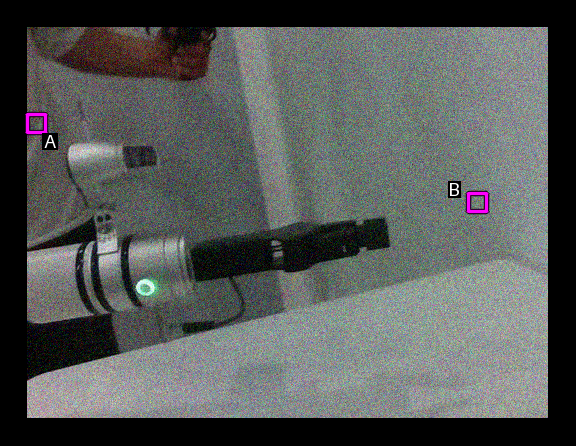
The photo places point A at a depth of 1138 mm.
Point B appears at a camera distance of 929 mm.
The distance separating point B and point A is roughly 691 mm.
